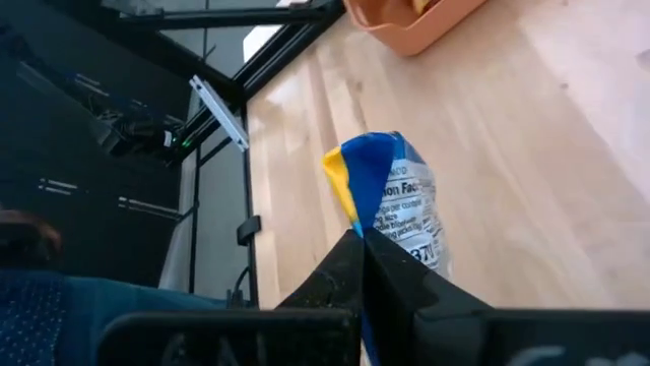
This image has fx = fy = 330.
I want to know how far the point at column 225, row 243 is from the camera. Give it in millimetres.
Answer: approx. 2045 mm
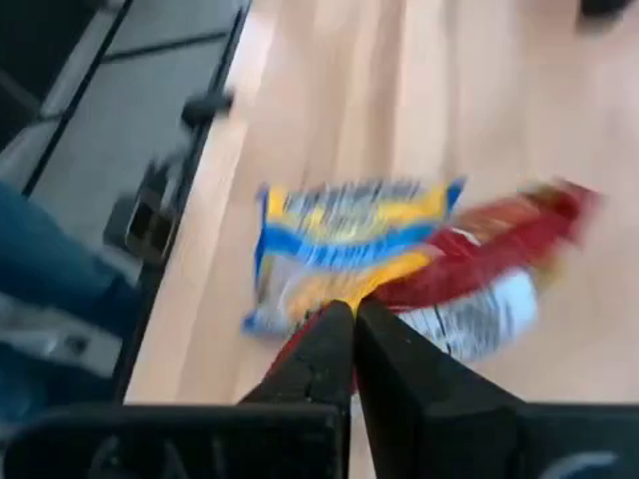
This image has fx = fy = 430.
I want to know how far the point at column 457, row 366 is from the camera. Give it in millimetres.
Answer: approx. 69 mm
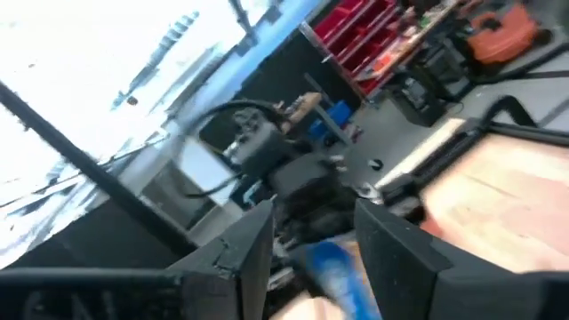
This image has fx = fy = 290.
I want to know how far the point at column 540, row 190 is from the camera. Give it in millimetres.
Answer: approx. 456 mm
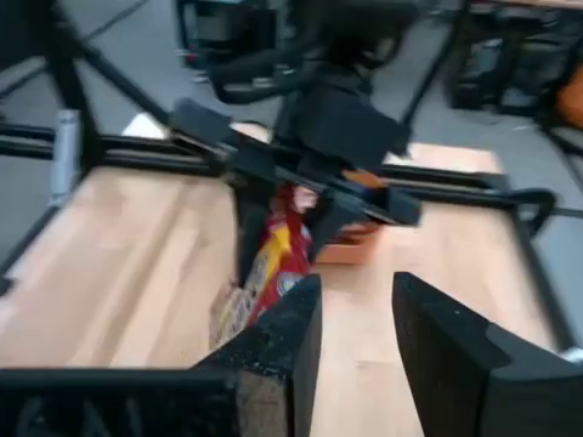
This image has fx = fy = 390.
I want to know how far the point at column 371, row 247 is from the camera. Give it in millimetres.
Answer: approx. 535 mm
